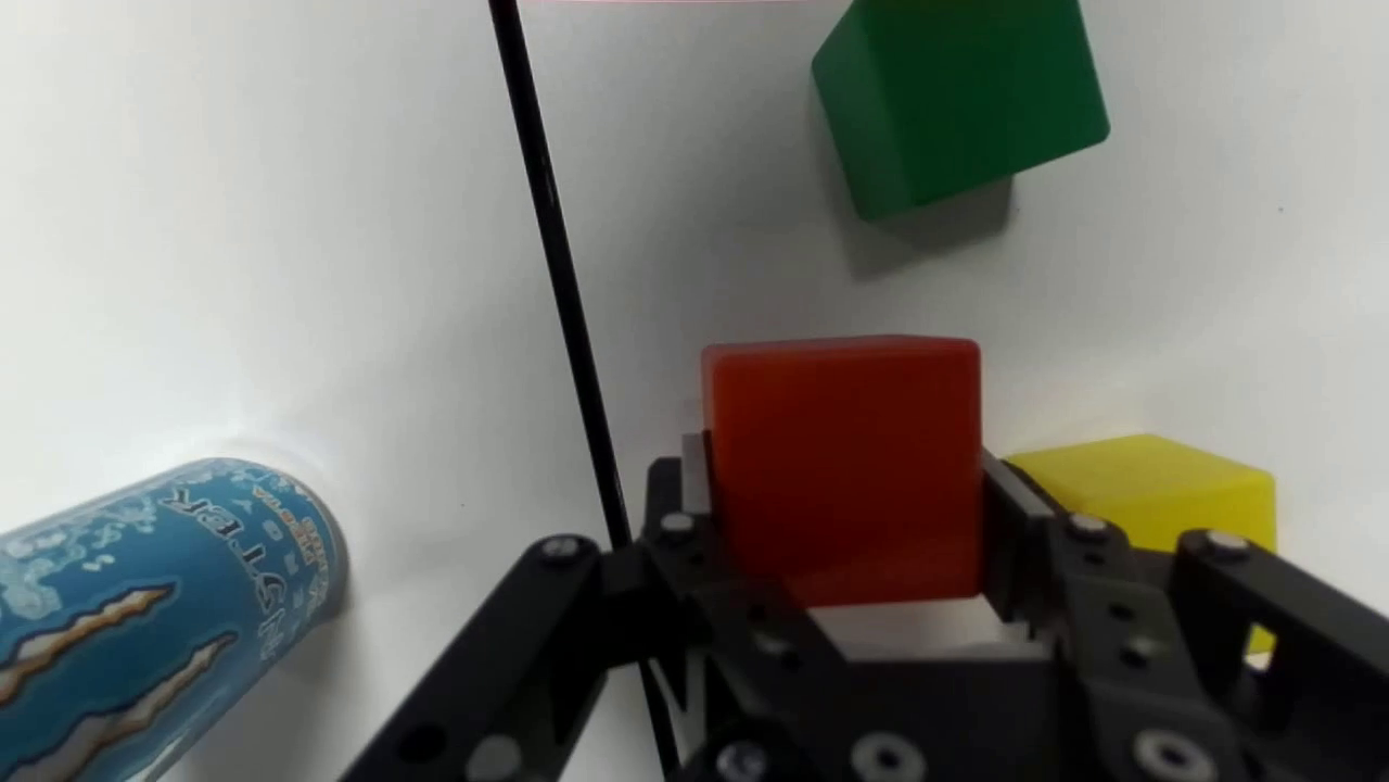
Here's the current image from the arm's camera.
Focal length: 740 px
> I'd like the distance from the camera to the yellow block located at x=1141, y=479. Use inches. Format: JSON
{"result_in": 7.8}
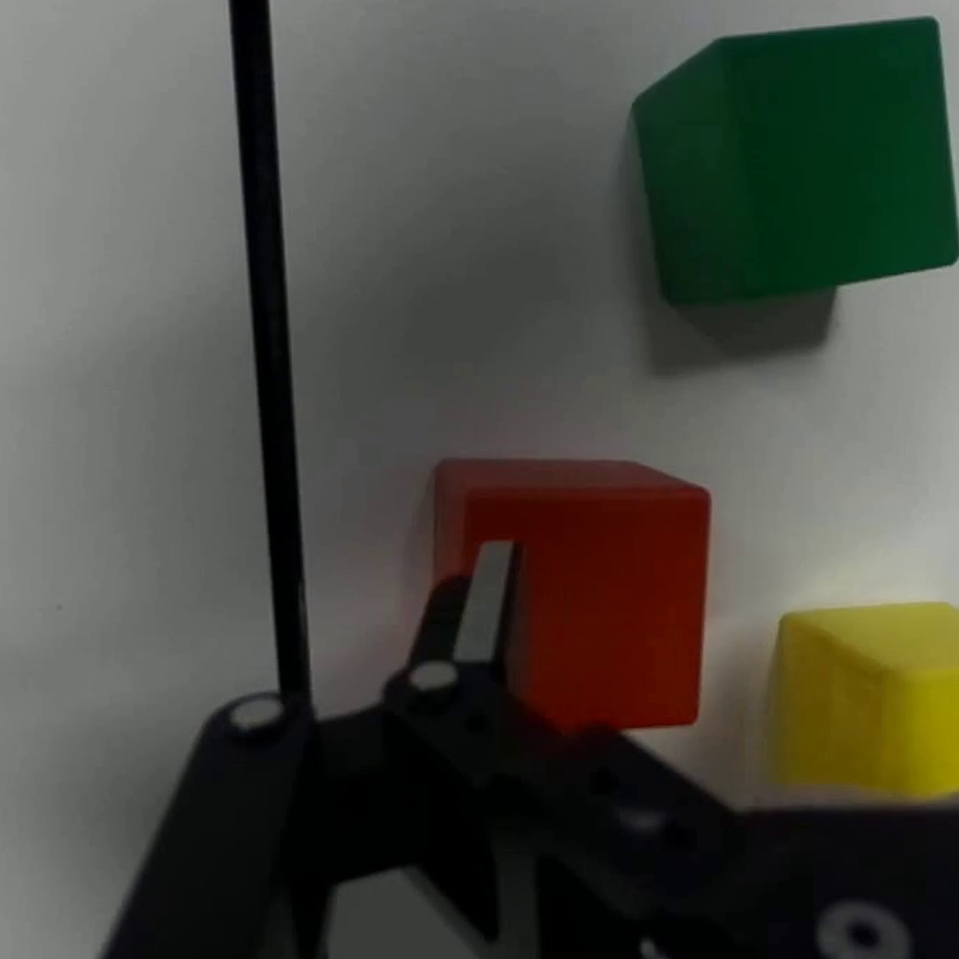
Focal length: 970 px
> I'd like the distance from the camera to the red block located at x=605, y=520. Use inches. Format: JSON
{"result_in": 7.2}
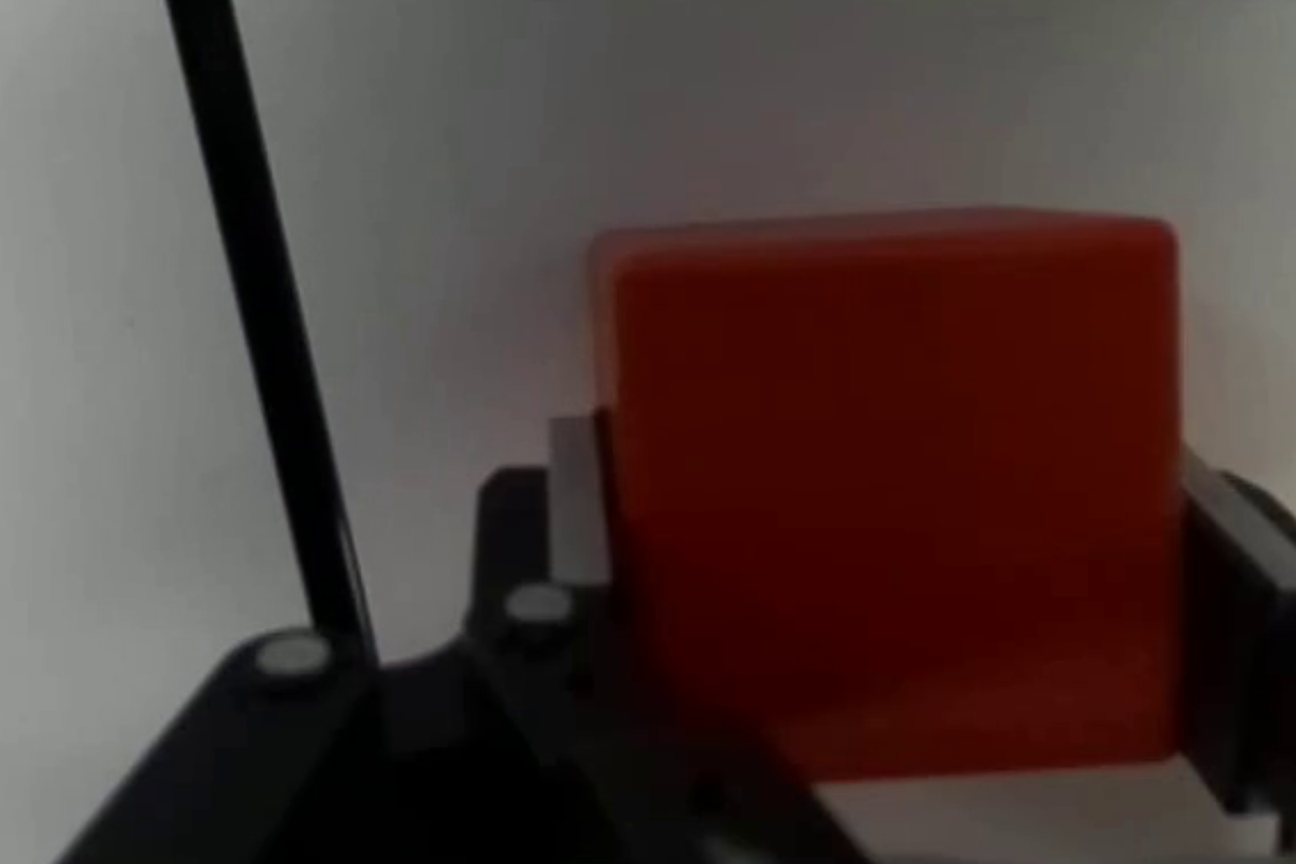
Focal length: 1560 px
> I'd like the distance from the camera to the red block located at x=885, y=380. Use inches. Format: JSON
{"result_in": 5.5}
